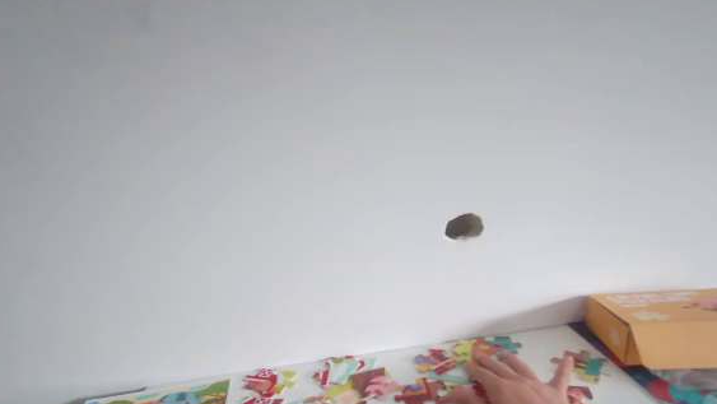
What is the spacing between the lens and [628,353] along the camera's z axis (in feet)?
1.216

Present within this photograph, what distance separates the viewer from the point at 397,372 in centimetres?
43.0

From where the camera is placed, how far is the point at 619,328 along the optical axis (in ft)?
1.274

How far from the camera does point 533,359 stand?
0.420 m

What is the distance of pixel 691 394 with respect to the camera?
0.329 metres

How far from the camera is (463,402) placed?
1.127ft
